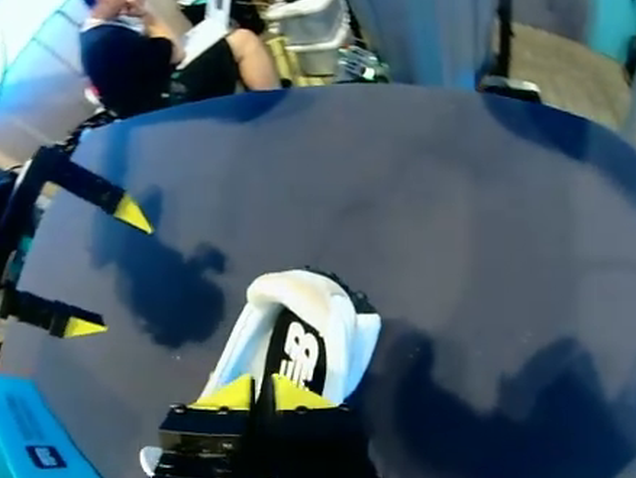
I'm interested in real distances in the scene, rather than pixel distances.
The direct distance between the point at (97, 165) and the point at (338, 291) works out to 655 mm.
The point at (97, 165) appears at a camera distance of 555 mm.
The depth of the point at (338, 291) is 200 mm.
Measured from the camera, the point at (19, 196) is 124 mm away.
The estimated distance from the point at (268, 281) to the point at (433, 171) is 218 mm.
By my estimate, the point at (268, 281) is 174 mm from the camera.
